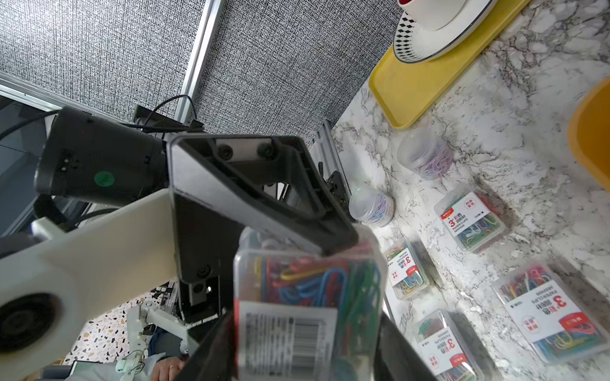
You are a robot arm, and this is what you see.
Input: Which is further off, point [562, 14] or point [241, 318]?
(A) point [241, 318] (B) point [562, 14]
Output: B
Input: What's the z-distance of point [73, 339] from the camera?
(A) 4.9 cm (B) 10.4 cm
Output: B
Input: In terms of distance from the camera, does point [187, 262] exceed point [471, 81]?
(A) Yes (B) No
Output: B
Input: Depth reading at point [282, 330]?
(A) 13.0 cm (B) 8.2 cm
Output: B
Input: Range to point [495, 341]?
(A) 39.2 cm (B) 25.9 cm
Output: B
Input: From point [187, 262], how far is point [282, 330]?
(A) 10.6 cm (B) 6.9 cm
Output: B
